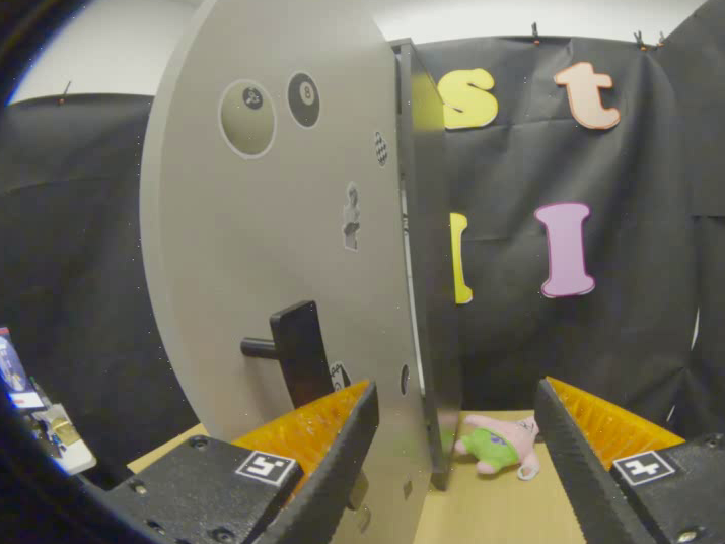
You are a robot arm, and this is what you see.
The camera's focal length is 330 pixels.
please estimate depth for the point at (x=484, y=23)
0.754 meters
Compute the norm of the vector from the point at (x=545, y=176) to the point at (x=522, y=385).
0.735 meters
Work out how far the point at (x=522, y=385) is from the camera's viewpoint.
0.876 meters
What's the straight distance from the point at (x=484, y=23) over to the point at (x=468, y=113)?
0.453 meters
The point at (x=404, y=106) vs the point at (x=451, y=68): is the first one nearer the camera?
Yes
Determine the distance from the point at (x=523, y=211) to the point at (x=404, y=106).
0.568 meters
